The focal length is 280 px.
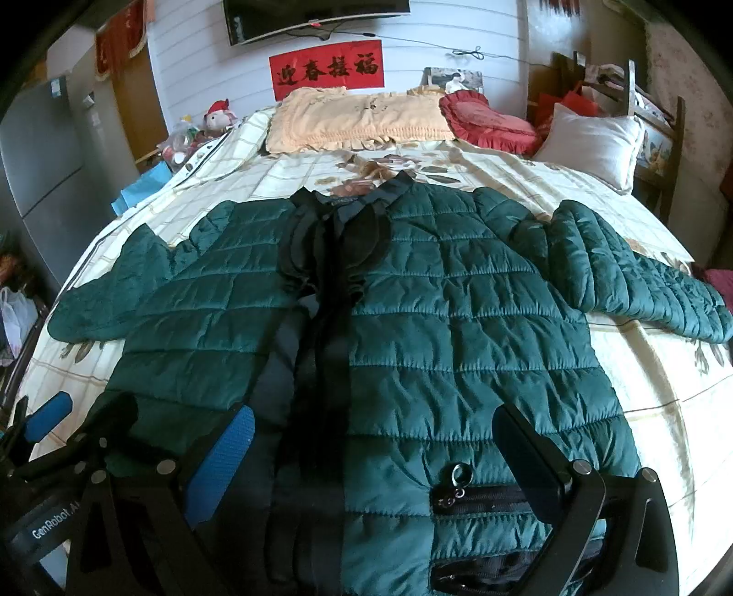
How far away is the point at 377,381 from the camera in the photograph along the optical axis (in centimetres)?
17.0

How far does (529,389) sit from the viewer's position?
158 mm

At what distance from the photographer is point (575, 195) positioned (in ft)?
1.350

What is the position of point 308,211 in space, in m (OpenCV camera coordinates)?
(-0.074, -0.139, 0.319)

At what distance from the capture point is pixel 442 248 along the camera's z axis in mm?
267

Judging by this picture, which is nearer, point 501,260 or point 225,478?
point 225,478

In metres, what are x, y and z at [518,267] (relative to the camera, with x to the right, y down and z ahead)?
(0.136, -0.053, 0.229)

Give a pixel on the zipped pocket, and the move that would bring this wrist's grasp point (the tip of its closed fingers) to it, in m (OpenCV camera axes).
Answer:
(481, 500), offset (0.057, 0.054, -0.012)

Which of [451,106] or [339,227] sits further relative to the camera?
[451,106]

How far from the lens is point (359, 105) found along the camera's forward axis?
791mm

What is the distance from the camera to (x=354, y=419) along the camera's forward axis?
15.6 centimetres

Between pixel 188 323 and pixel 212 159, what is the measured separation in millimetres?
901

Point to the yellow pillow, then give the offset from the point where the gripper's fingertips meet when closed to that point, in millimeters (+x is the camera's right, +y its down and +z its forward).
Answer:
(358, 119), offset (-39, -735, 647)

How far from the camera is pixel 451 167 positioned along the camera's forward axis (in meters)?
0.483

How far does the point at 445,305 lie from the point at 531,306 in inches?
2.87

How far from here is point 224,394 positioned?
16.7 cm

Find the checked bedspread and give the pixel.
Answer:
(642, 390)

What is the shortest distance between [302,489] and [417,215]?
295 mm

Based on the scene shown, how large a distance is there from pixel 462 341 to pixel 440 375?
3.3 cm

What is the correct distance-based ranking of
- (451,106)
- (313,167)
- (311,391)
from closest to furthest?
(311,391) → (313,167) → (451,106)
